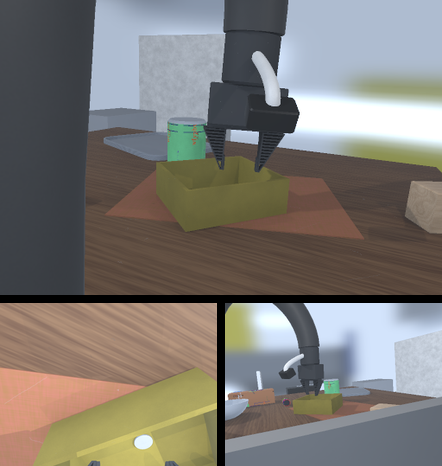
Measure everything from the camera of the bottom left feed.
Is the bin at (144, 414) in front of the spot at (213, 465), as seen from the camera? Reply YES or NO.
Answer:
YES.
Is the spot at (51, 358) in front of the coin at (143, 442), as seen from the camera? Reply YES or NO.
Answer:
YES.
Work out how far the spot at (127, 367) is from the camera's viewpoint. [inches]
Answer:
6.0 inches.
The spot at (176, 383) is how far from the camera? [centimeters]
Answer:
14.3 centimeters.
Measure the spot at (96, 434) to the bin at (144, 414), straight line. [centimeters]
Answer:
4.1 centimeters.
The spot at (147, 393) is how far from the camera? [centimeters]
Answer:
15.1 centimeters.
